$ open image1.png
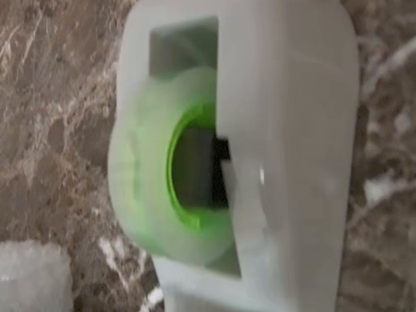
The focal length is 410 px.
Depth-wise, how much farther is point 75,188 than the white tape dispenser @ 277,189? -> roughly 10.7 cm
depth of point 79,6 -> roughly 20.2 cm
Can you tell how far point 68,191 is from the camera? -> roughly 21.2 cm
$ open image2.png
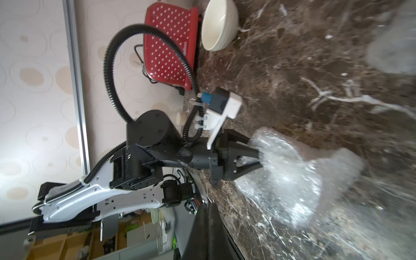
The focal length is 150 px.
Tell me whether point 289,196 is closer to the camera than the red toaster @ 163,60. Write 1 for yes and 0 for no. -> 1
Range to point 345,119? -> roughly 19.3 cm
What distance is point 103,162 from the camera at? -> roughly 28.7 cm
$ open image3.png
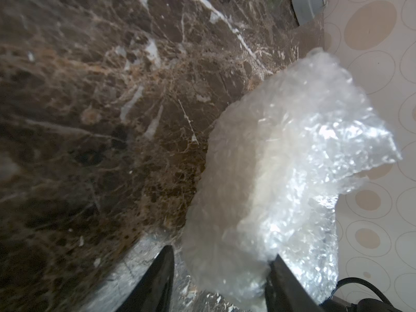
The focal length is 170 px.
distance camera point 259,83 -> roughly 20.7 cm
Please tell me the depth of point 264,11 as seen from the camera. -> roughly 21.6 cm
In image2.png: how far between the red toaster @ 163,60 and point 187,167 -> roughly 41.9 cm
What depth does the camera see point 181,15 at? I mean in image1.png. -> roughly 10.8 cm
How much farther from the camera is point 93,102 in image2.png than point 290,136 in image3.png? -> 54.2 cm
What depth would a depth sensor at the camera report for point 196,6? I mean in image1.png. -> roughly 10.5 cm
